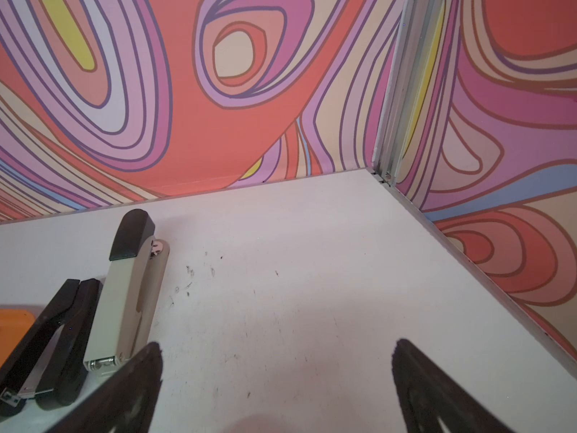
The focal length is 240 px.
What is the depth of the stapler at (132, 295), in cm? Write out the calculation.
True size ≈ 5.2 cm
Edges: (103, 288), (156, 301)
Apparent size = √((156 − 103)² + (301 − 288)²) = 55 px
Distance = focal length × true size ÷ apparent size = 240 × 5.2 ÷ 55 = 22.7 cm
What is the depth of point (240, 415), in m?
0.178
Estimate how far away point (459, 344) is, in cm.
20.9
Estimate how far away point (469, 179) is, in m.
0.320
